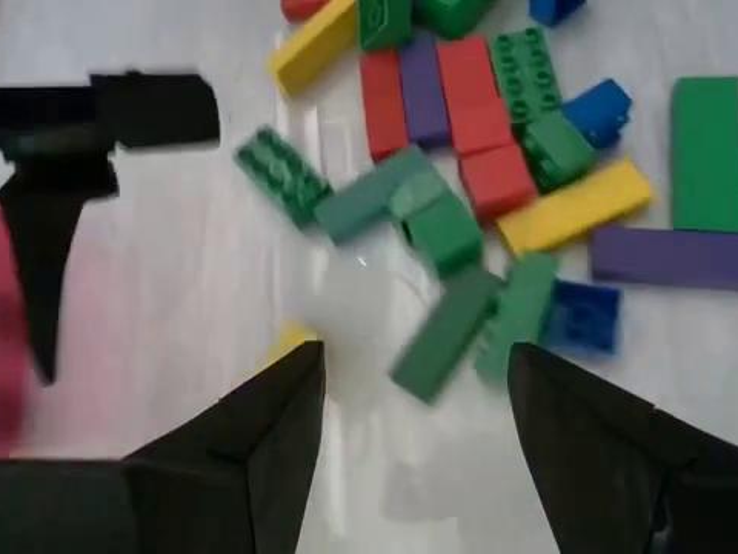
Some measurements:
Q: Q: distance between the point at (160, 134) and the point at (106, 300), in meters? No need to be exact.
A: 0.22
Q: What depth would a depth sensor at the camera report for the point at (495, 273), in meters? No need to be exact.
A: 0.27
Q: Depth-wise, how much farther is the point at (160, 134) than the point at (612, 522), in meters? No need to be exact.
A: 0.08
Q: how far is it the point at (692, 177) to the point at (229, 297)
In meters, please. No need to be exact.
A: 0.26
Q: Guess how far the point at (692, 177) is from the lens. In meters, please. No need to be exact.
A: 0.25
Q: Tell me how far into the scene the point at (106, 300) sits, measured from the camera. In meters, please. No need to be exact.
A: 0.32
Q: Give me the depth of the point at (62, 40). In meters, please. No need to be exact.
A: 0.42
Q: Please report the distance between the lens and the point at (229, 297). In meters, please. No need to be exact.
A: 0.30
